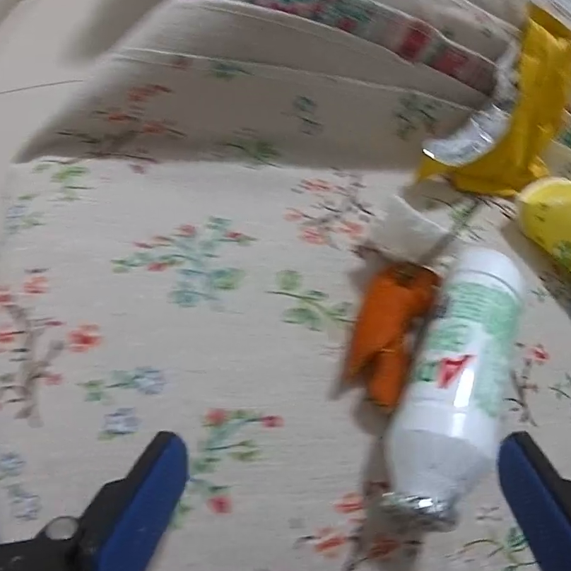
<question>In this photo, with respect to the white tissue, does the floral cushion at pixel (190, 330) appear left or right?</question>
<answer>Left</answer>
<question>In the wrist camera image, does the white bottle need to be moved right or left to be at the floral cushion at pixel (190, 330)?</question>
<answer>Left</answer>
<question>In this photo, which way must the white tissue travel vertically to reach the orange wrapper: up or down?</question>
<answer>Down</answer>
<question>To put the orange wrapper where the floral cushion at pixel (190, 330) is, should it go right or left in the photo?</question>
<answer>Left</answer>
<question>Quick check: is the white bottle less than 0.7 inches wide? Answer yes or no.</question>
<answer>No</answer>
<question>In the displayed image, does the white bottle lie down or up relative to the white tissue?</question>
<answer>Down</answer>
